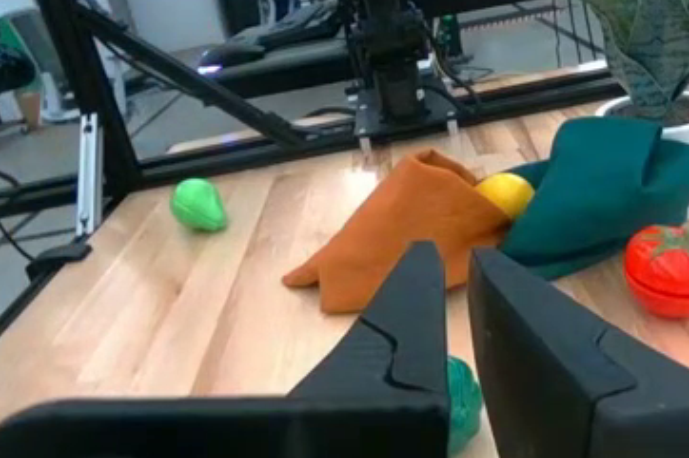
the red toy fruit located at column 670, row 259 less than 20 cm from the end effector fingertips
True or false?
false
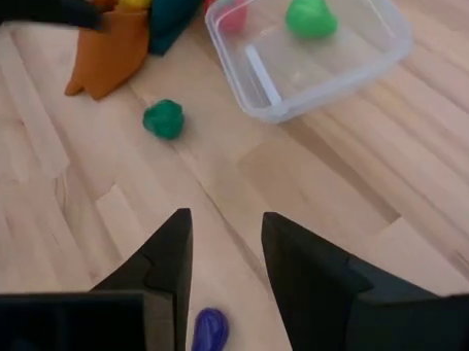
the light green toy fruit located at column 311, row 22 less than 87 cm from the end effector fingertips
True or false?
true
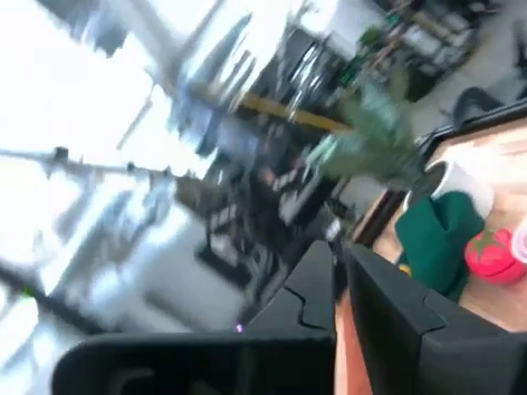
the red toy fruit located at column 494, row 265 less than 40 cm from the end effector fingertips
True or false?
true
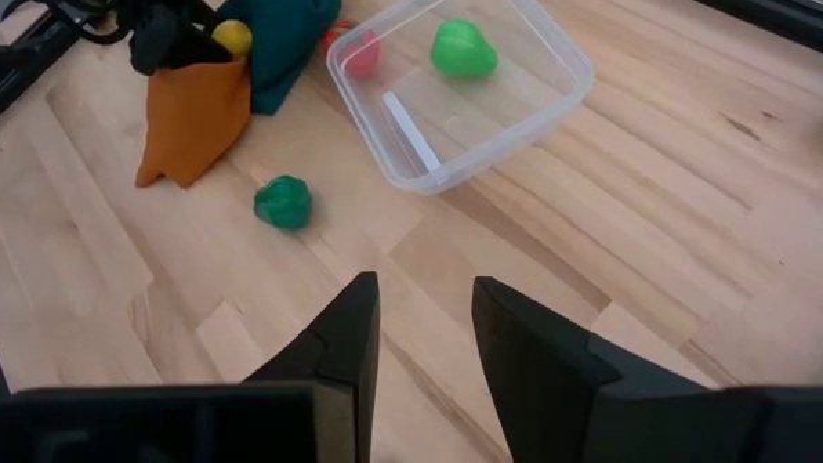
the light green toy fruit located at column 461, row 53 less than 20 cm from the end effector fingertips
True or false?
false
